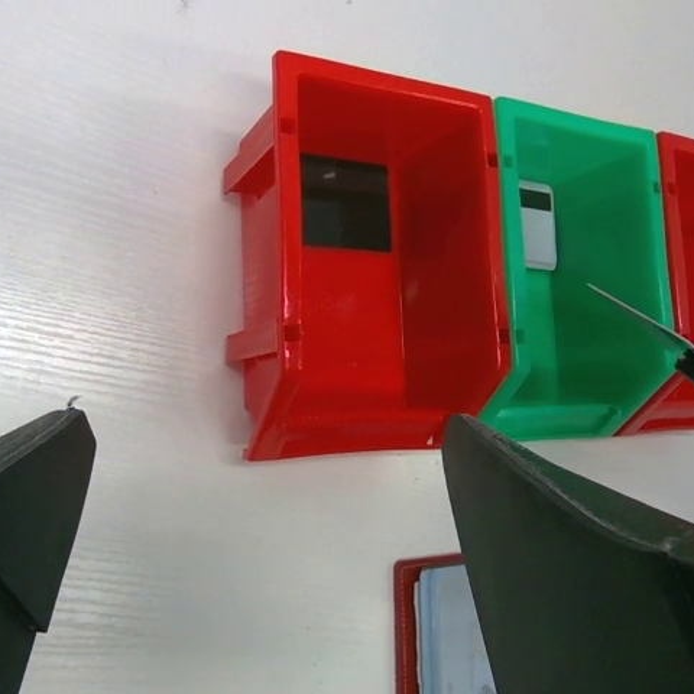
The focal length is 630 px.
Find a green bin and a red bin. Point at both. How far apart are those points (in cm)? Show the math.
Green bin: at (580, 162), depth ≈ 37.9 cm
Red bin: at (367, 350), depth ≈ 36.3 cm
Gap across the image ≈ 17.4 cm
Depth gap = 37.9 - 36.3 = 1.6 cm
Total distance = √(gap across the image² + depth gap²) = √(17.4² + 1.6²) = 17.5 cm
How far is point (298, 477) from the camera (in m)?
0.336
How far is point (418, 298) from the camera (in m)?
0.362
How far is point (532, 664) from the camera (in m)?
0.094
